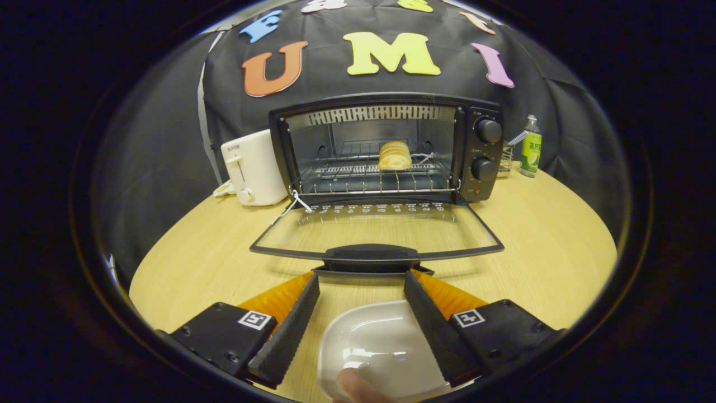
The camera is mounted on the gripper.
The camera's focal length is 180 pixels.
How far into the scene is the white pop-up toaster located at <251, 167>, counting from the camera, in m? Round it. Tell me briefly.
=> Depth: 0.25 meters.
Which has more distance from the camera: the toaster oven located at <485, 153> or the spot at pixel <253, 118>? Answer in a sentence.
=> That's the spot at pixel <253, 118>.
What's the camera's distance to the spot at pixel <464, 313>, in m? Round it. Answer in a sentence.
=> It's 0.06 meters away.
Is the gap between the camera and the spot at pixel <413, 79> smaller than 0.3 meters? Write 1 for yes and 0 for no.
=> 0
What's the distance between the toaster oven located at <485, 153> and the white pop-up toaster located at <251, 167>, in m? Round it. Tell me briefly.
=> Around 0.35 meters.
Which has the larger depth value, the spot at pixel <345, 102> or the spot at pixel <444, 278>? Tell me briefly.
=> the spot at pixel <345, 102>
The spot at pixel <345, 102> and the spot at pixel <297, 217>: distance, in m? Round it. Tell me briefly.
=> Looks like 0.20 meters.
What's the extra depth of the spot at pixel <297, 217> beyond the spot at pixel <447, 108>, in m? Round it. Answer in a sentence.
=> My estimate is 0.07 meters.
